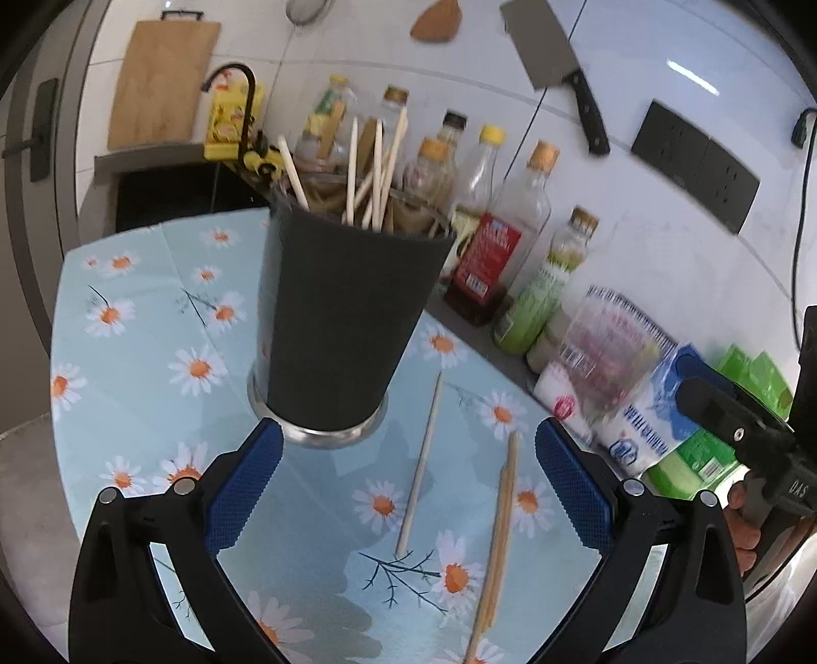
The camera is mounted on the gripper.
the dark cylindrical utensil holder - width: 4 in
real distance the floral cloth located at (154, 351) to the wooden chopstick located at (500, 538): 13 in
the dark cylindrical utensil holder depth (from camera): 6 in
